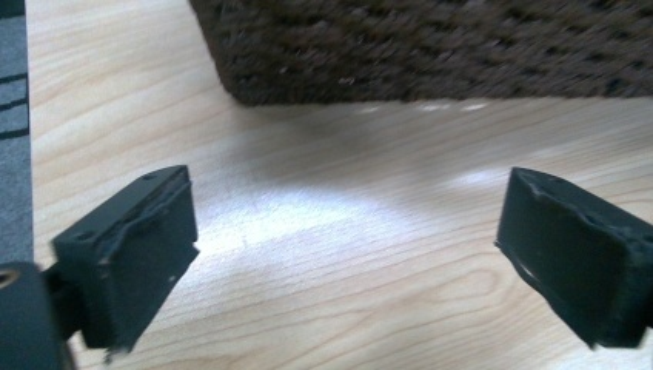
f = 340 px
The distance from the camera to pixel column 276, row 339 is 124 millimeters.
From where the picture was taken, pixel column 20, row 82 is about 885 millimeters away.
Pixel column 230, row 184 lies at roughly 144 millimeters from the camera.
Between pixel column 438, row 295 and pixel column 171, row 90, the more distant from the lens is pixel column 171, row 90.
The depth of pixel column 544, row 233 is 77 millimeters.
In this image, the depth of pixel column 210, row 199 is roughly 142 millimeters.
